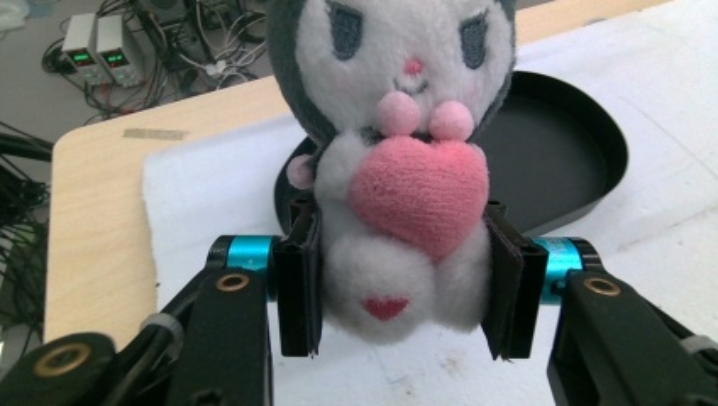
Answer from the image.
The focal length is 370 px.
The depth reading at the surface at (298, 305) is 7.6 centimetres.
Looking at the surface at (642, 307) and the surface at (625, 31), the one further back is the surface at (625, 31).
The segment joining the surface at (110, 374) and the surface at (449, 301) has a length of 6.3 centimetres.
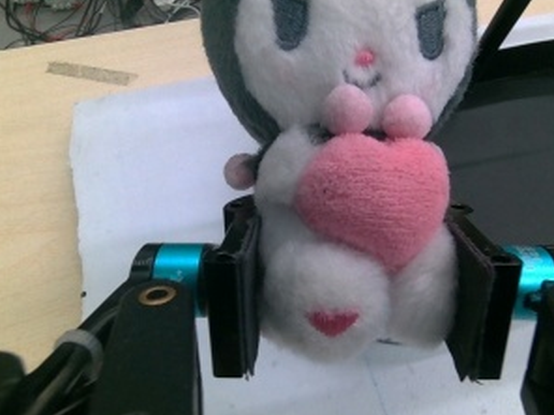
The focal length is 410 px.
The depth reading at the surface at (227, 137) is 26.4 centimetres.
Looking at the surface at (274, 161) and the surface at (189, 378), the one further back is the surface at (274, 161).
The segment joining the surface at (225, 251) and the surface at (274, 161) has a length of 2.0 centimetres.
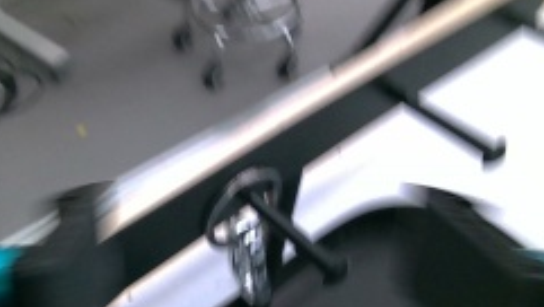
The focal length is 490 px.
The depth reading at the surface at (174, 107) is 138.2 centimetres.
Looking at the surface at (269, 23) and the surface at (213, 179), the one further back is the surface at (269, 23).
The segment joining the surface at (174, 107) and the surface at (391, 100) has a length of 124.8 centimetres.
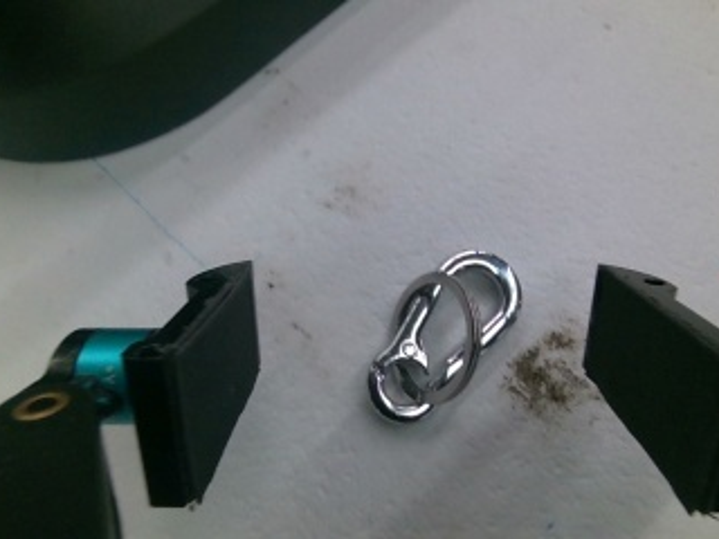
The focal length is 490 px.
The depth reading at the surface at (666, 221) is 13.0 centimetres.
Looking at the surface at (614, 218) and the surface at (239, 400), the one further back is the surface at (614, 218).
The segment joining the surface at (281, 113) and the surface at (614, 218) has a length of 10.4 centimetres.
